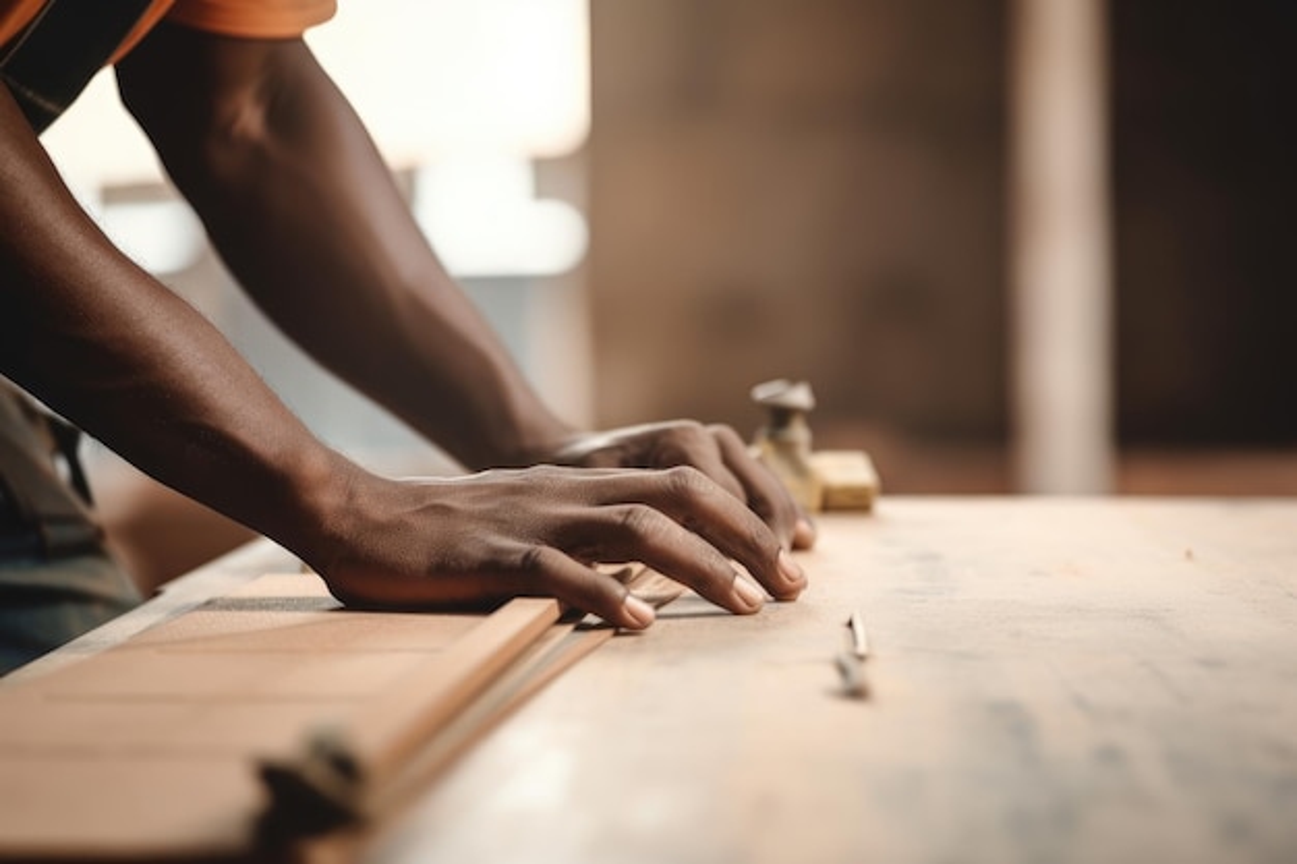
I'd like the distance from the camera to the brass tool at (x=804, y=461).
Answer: 30.3 in.
